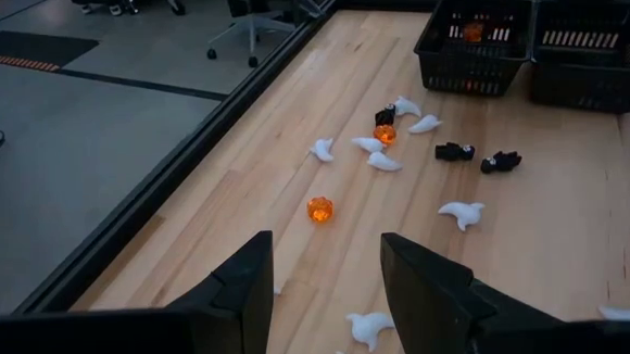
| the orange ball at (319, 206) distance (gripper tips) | 195 mm |
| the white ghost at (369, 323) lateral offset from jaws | 29 mm to the right |
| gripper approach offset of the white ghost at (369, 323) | 96 mm |
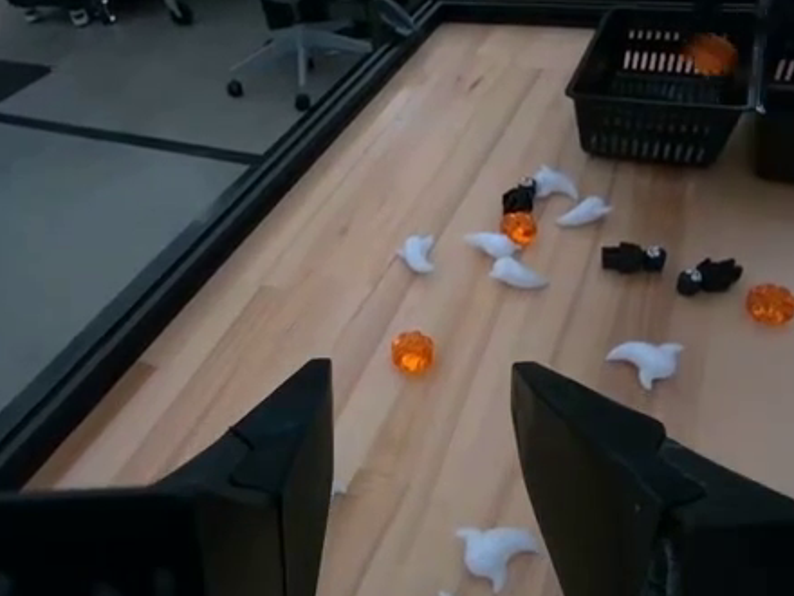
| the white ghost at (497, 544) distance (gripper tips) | 156 mm |
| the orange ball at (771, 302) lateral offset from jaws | 184 mm to the right |
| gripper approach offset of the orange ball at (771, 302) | 185 mm |
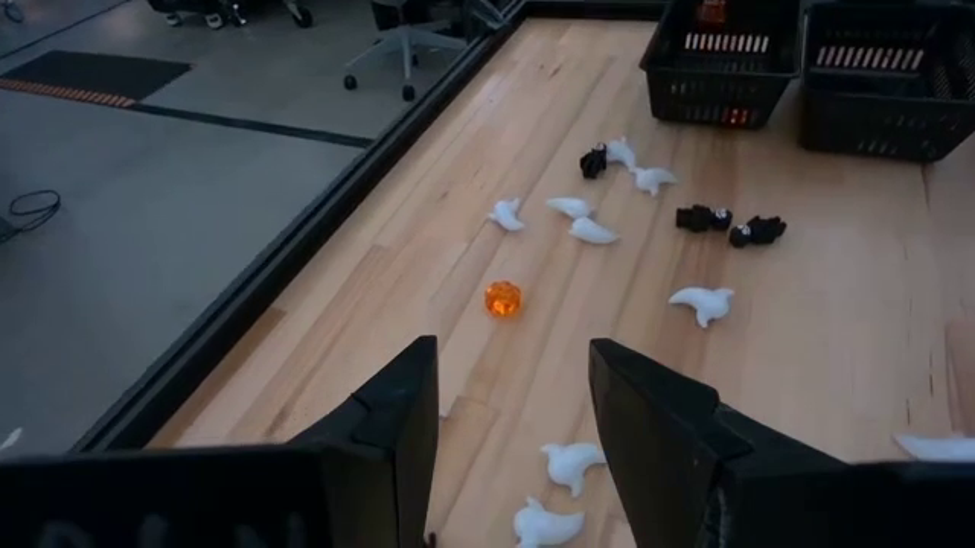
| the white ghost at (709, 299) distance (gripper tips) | 210 mm |
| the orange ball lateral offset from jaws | 3 mm to the left |
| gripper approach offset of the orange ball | 186 mm |
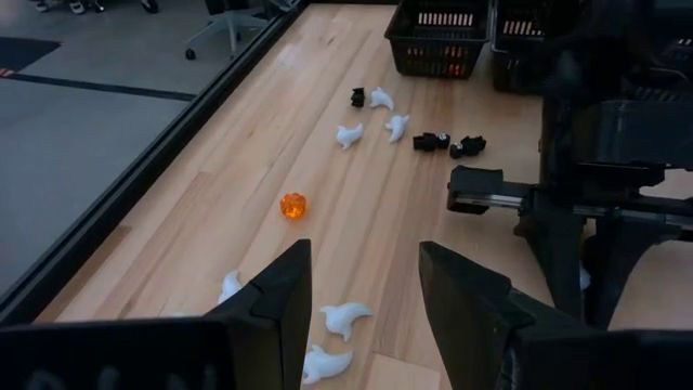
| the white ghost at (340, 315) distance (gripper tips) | 143 mm |
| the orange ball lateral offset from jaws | 57 mm to the left |
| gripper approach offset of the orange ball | 183 mm |
